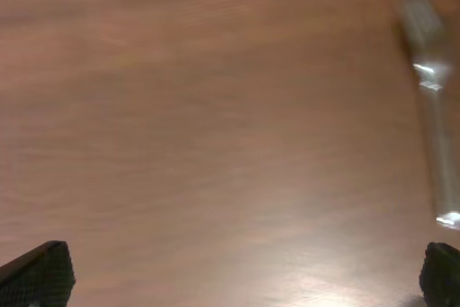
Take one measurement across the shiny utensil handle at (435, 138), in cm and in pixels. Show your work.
True span: about 12.2 cm
Edge pixels: (424, 83), (455, 229)
Apparent span = sqrt((455 - 424)^2 + (229 - 83)^2) = 149 px
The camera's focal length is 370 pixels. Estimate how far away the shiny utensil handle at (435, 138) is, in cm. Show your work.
Depth = focal length * true span / apparent span = 370 * 12.2 / 149 = 30.3 cm
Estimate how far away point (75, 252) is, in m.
0.238
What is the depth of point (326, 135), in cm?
27.1
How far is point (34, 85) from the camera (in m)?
0.230
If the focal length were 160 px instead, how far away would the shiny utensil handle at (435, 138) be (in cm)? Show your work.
Depth = focal length * true span / apparent span = 160 * 12.2 / 149 = 13.1 cm
